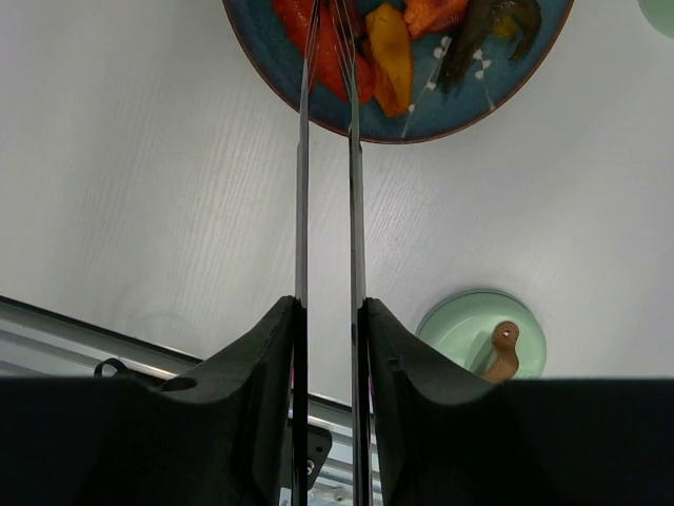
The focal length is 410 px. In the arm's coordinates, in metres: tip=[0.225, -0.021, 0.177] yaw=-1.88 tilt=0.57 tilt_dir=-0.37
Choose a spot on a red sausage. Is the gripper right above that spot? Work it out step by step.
Red sausage: pixel (300, 16)
Where the gripper would land: (327, 216)
Offset right in the image ≈ -0.017 m
Offset up in the image ≈ 0.126 m
Image right, in the arm's axes = (cos(yaw), sin(yaw)) = (cos(-1.88), sin(-1.88)) = (-0.304, -0.953)
Image up, in the arm's axes = (-sin(yaw), cos(yaw)) = (0.953, -0.304)
Move = offset right × image right + offset up × image up = -0.017 × (-0.304, -0.953) + 0.126 × (0.953, -0.304) = (0.125, -0.022) m
New position = tip + move = (0.225, -0.021) + (0.125, -0.022) = (0.350, -0.043) m
Length of the move = √(0.125² + (-0.022)²) = 0.127 m
Lined up (within 0.02 m)? 0.127 ≥ 0.02, so no
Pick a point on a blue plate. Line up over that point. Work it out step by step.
Blue plate: pixel (495, 78)
Where the gripper would land: (327, 216)
Offset right in the image ≈ 0.107 m
Offset up in the image ≈ 0.097 m
Image right, in the arm's axes = (cos(yaw), sin(yaw)) = (cos(-1.88), sin(-1.88)) = (-0.304, -0.953)
Image up, in the arm's axes = (-sin(yaw), cos(yaw)) = (0.953, -0.304)
Move = offset right × image right + offset up × image up = 0.107 × (-0.304, -0.953) + 0.097 × (0.953, -0.304) = (0.060, -0.131) m
New position = tip + move = (0.225, -0.021) + (0.060, -0.131) = (0.285, -0.152) m
Length of the move = √(0.060² + (-0.131)²) = 0.144 m
Lined up already (within 0.02 m)? 0.144 ≥ 0.02, so no
